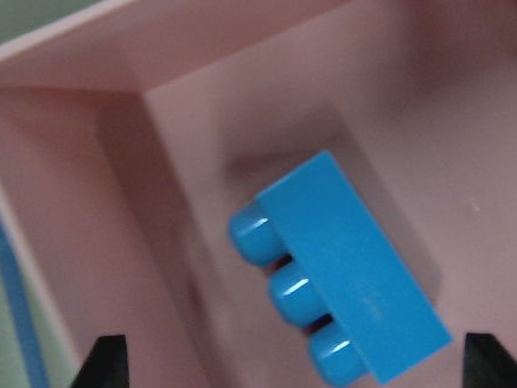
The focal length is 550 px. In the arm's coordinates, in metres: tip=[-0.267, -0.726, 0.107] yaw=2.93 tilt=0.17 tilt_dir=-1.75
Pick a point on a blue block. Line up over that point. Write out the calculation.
Blue block: pixel (345, 273)
Going straight down, the gripper lands at: (287, 285)
Gap right in the picture: about 0.024 m
Gap up in the picture: about 0.005 m
Picture right, in the arm's axes = (cos(yaw), sin(yaw)) = (cos(2.93), sin(2.93)) = (-0.978, 0.210)
Picture up, in the arm's axes = (-sin(yaw), cos(yaw)) = (-0.210, -0.978)
Move = gap right * picture right + gap up * picture up = 0.024 * (-0.978, 0.210) + 0.005 * (-0.210, -0.978) = (-0.025, 0.000) m
New position = tip + move = (-0.267, -0.726) + (-0.025, 0.000) = (-0.292, -0.726) m
Distance to move = sqrt((-0.025)^2 + 0.000^2) = 0.025 m
Lined up already (within 0.02 m)? 0.025 >= 0.02, so no
